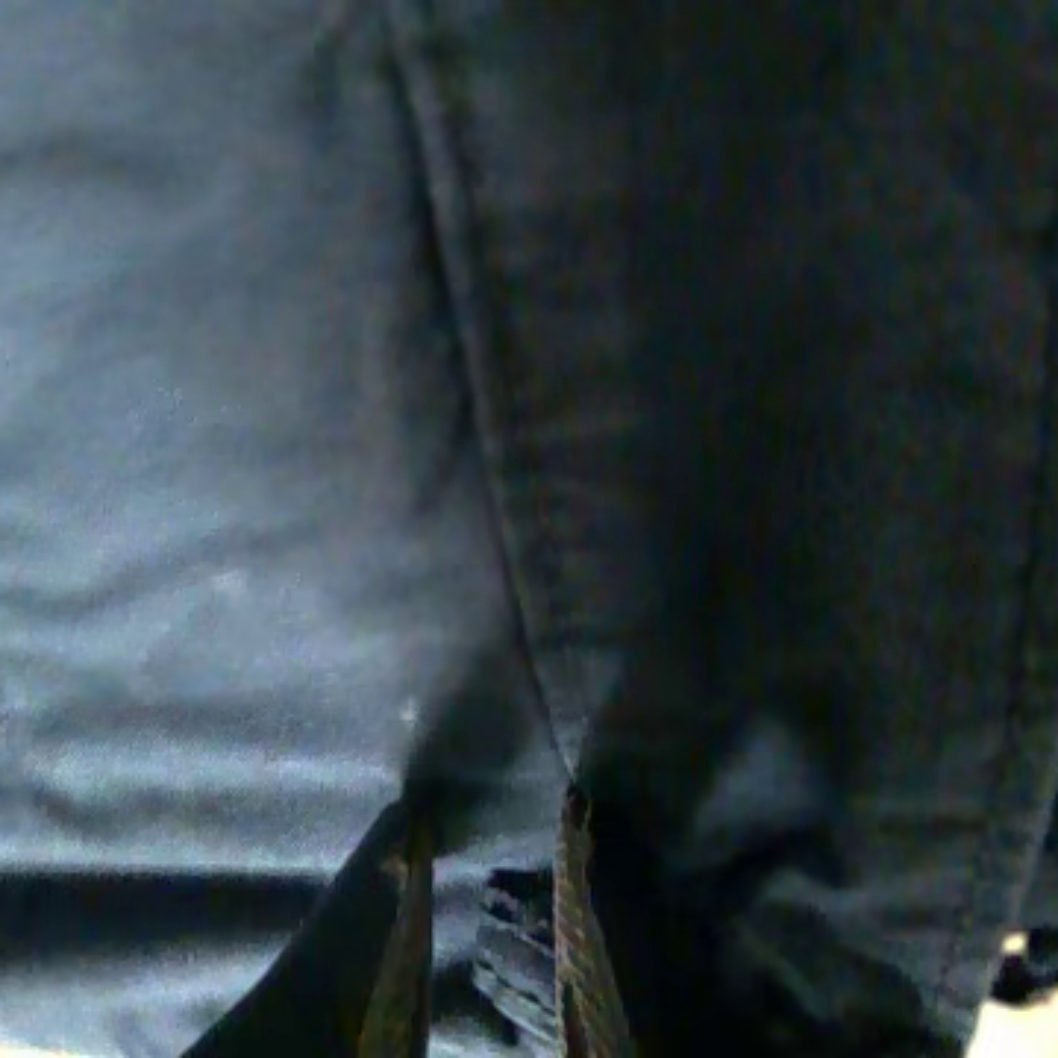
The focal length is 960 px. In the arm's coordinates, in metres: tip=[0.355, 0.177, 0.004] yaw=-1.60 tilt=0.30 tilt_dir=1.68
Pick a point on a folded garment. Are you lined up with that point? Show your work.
Folded garment: pixel (151, 442)
Going straight down, the gripper lands at: (520, 803)
Error right in the picture ≈ -0.042 m
Error up in the picture ≈ 0.036 m
Picture right, in the arm's axes = (cos(yaw), sin(yaw)) = (cos(-1.60), sin(-1.60)) = (-0.029, -1.000)
Picture up, in the arm's axes = (-sin(yaw), cos(yaw)) = (1.000, -0.029)
Move = error right × picture right + error up × picture up = -0.042 × (-0.029, -1.000) + 0.036 × (1.000, -0.029) = (0.037, 0.041) m
Target = tip + move = (0.355, 0.177) + (0.037, 0.041) = (0.392, 0.218) m
Distance to move = √(0.037² + 0.041²) = 0.055 m
Lined up (within 0.02 m)? 0.055 ≥ 0.02, so no
